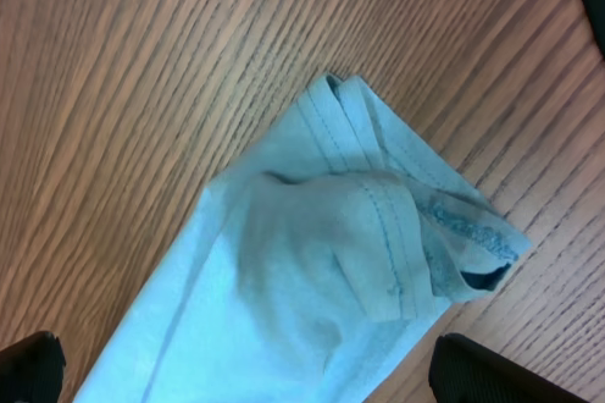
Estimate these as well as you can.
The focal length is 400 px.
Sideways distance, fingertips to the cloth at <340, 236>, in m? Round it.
right 0.04
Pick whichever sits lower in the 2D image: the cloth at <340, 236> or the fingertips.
the fingertips
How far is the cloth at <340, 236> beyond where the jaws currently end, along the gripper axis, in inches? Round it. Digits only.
3
